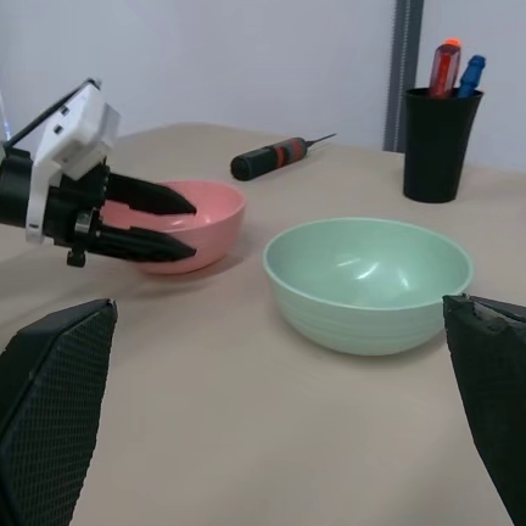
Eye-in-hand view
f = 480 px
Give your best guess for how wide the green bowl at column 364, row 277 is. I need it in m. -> 0.114m.
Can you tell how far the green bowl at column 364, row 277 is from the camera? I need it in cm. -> 35.0cm.
